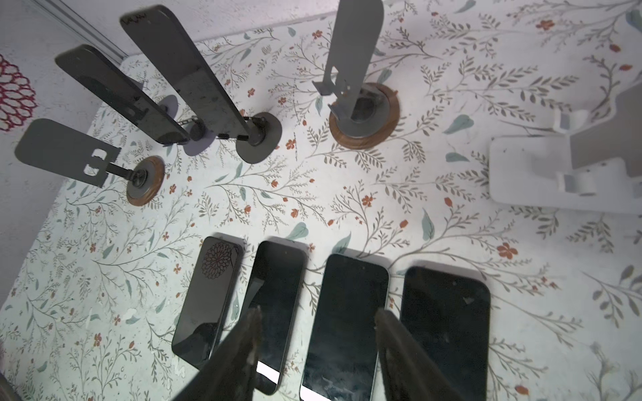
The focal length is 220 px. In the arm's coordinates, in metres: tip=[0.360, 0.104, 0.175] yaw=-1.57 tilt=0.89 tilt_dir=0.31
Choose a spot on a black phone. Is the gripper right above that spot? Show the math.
Black phone: at (201, 319)
Where the gripper would land: (370, 300)
Offset right in the picture ≈ -0.223 m
Offset up in the picture ≈ -0.024 m
Picture right, in the arm's axes = (cos(yaw), sin(yaw)) = (cos(-1.57), sin(-1.57)) = (0.001, -1.000)
Picture up, in the arm's axes = (-sin(yaw), cos(yaw)) = (1.000, 0.001)
Move = offset right × picture right + offset up × picture up = -0.223 × (0.001, -1.000) + (-0.024) × (1.000, 0.001) = (-0.024, 0.223) m
Target = tip + move = (0.360, 0.104) + (-0.024, 0.223) = (0.336, 0.327) m
Length of the move = √((-0.024)² + 0.223²) = 0.224 m
Lined up (within 0.02 m)? 0.224 ≥ 0.02, so no
